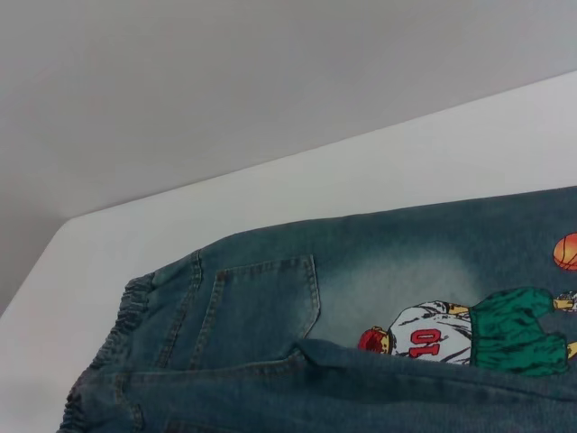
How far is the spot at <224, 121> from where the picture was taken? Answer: 607 mm
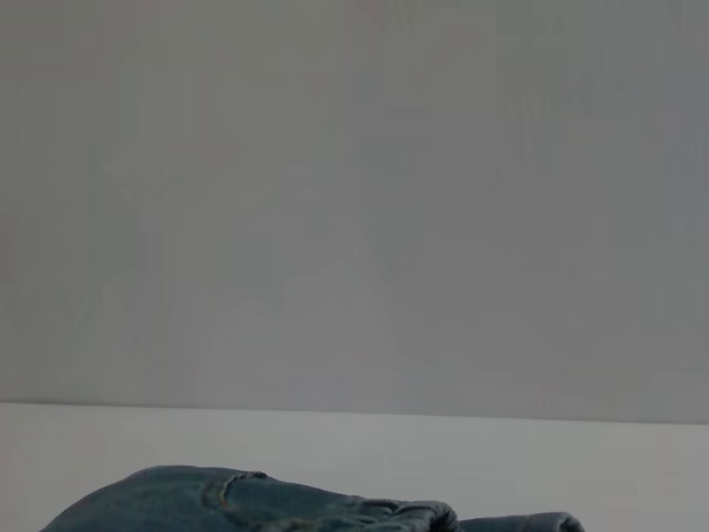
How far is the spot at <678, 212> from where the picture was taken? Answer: 386 mm
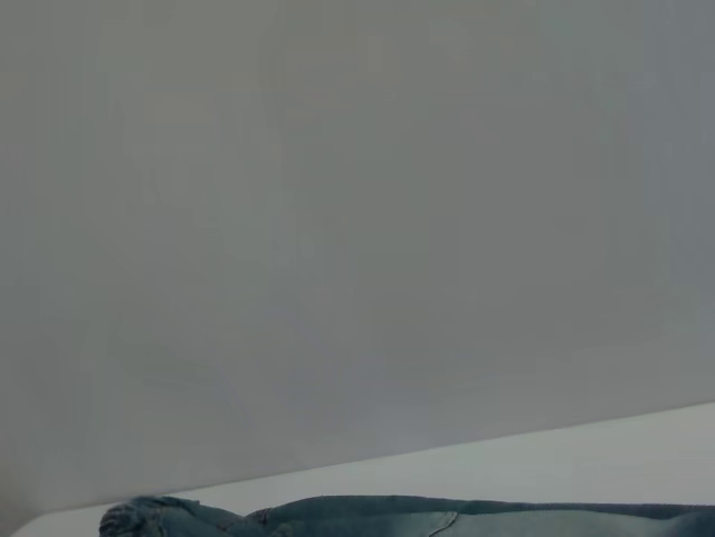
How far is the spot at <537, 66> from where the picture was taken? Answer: 367 mm
